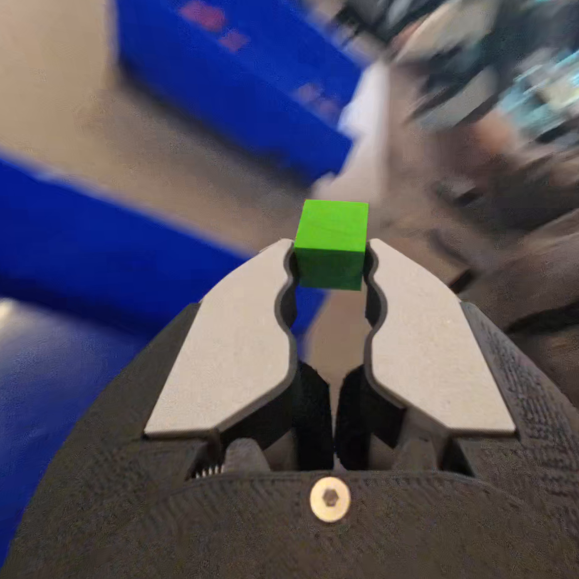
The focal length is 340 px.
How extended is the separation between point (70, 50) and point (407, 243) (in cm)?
66.5

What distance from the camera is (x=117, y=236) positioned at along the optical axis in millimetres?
222

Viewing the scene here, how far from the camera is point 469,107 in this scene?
0.255 m

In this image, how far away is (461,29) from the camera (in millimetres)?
217

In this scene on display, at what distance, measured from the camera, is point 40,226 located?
221mm

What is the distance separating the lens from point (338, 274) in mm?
122

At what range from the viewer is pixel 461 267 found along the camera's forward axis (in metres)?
0.585

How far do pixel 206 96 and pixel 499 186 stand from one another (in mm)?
382

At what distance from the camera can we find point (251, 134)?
1.353ft

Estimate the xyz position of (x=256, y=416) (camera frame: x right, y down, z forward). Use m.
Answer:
(-0.005, 0.024, 0.069)

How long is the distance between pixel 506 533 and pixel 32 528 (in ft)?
0.225

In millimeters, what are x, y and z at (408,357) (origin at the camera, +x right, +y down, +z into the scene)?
(28, 15, 75)

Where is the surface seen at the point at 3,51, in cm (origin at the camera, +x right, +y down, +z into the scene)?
(-25.1, -21.6, 32.6)

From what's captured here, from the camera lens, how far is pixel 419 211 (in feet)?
5.863

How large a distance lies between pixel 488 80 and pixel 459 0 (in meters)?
0.066

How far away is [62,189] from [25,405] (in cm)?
13.4

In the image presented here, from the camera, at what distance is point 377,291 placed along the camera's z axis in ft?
0.317
